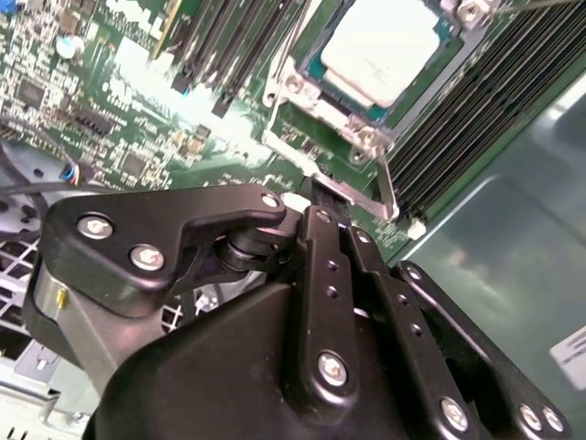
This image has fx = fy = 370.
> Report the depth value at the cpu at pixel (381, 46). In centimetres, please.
16.3 cm.
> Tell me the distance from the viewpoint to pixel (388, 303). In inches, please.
3.5 in.
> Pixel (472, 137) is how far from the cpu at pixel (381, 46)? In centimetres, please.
7.2 cm.
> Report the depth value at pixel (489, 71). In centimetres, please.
17.5 cm.
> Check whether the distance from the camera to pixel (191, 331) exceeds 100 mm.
No.
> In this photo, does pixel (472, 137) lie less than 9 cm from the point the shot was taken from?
No.
